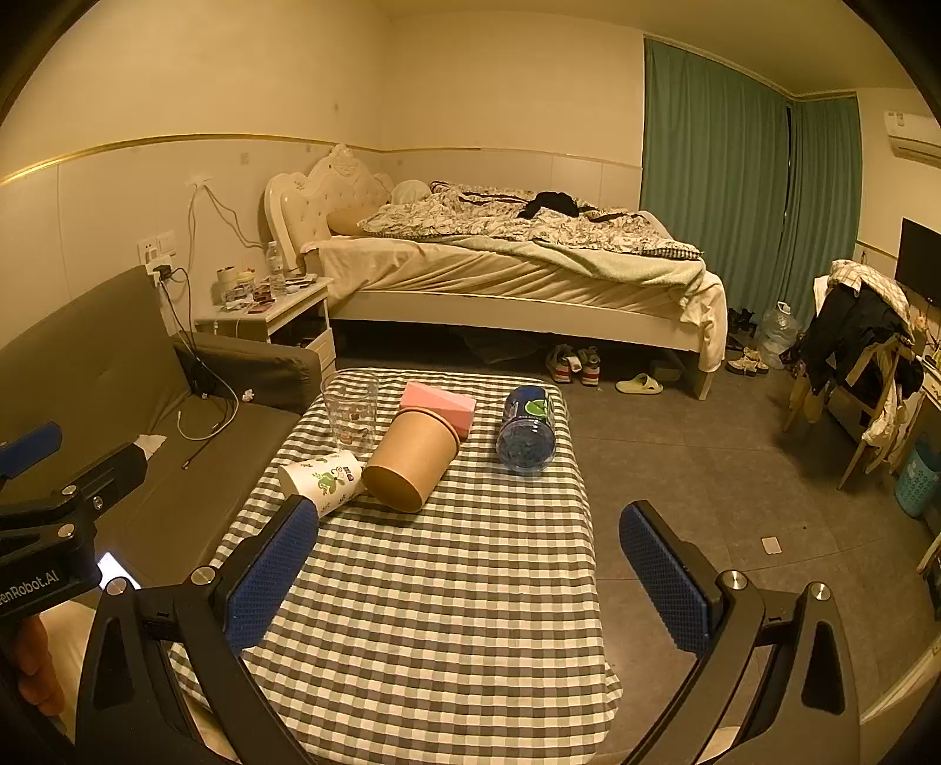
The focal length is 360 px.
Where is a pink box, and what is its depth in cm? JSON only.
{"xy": [456, 407], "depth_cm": 47.4}
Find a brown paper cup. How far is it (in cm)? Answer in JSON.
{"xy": [419, 445], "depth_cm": 37.1}
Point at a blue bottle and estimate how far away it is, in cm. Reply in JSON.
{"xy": [527, 436], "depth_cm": 42.5}
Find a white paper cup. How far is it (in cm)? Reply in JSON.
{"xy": [331, 479], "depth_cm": 34.6}
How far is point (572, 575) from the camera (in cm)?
31.6
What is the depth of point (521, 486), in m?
0.421
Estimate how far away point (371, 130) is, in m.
2.131
